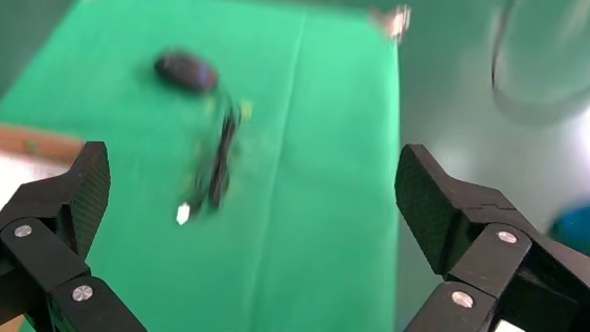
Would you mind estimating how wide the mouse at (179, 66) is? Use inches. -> 1.9 in
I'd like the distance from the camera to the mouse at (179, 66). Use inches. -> 24.6 in
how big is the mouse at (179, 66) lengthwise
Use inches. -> 3.5 in
